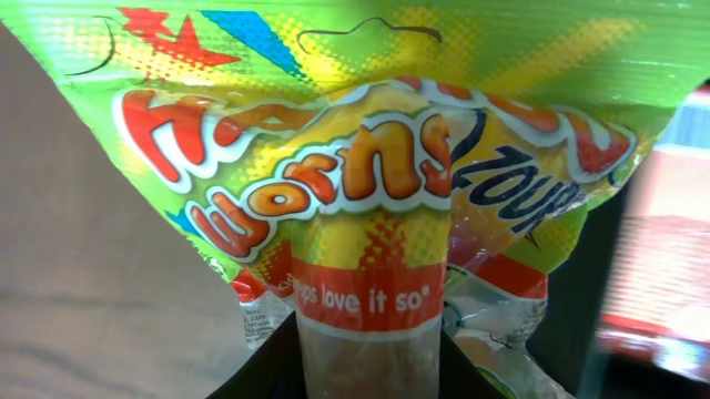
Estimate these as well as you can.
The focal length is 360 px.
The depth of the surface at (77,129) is 0.258 metres.
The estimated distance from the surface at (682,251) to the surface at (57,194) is 0.387 metres.
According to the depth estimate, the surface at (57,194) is 0.261 metres from the camera.
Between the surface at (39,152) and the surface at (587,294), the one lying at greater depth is the surface at (39,152).
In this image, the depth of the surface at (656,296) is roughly 0.172 metres.
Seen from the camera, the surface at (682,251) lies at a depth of 0.169 metres.
